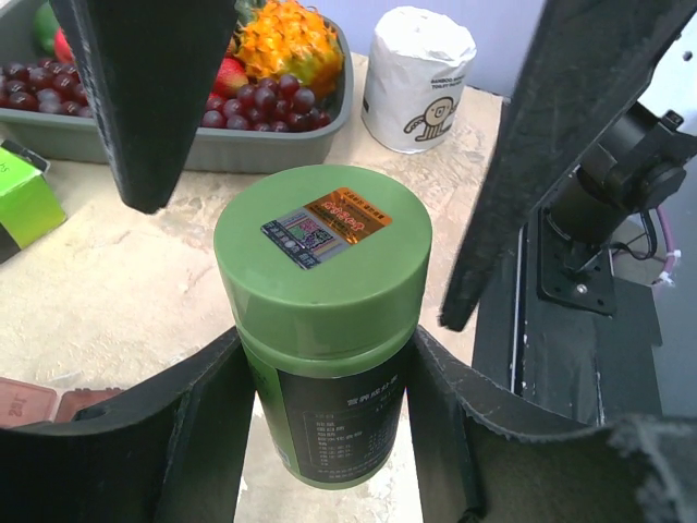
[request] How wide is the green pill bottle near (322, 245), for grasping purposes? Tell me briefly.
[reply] The width of the green pill bottle near (322, 245) is 44 millimetres.
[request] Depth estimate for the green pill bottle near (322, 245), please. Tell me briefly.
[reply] The green pill bottle near (322, 245) sits 92 millimetres from the camera.
